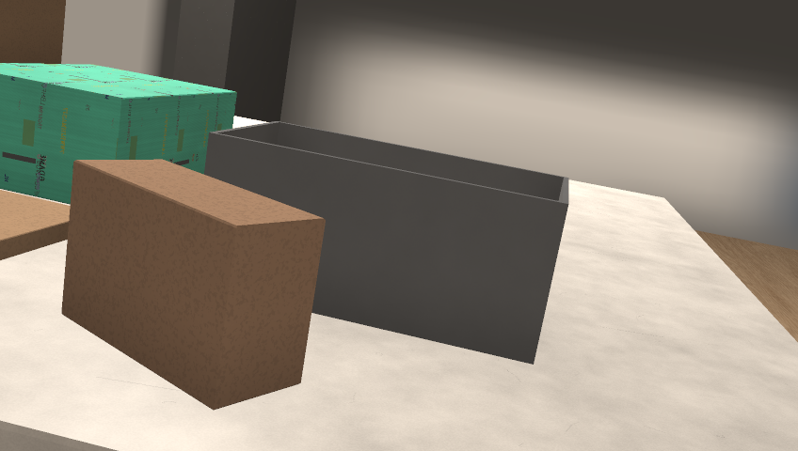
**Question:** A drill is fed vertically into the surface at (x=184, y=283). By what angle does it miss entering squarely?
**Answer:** Approximately 90 deg.

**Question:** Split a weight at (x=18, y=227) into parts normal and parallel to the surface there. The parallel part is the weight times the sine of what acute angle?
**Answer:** Approximately 0 deg.

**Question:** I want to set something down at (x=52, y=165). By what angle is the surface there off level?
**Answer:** Approximately 90 deg.

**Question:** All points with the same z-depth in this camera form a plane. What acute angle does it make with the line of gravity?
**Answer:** Approximately 13 deg.

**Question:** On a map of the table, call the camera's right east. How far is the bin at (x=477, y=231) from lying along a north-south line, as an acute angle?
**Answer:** Approximately 80 deg.

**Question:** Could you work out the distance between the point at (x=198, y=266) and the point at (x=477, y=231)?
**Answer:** Approximately 167mm.

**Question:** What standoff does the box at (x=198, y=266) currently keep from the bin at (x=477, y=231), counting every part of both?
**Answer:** Approximately 41mm.

